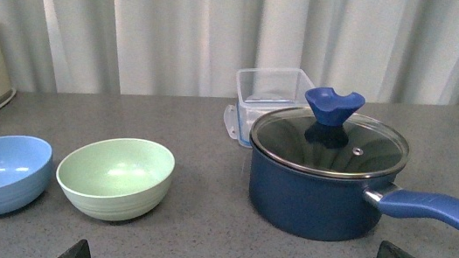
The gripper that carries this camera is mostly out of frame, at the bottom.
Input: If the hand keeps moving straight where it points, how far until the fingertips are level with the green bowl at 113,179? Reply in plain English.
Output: Counting only the direction the gripper points, the green bowl at 113,179 is ahead of the jaw tips by 31.4 centimetres.
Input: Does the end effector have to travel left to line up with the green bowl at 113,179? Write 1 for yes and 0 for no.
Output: 1
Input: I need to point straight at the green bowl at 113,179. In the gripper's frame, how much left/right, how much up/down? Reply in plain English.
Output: To line the gripper up with the green bowl at 113,179 in its own frame, it should move 12.1 centimetres left and 16.9 centimetres down.
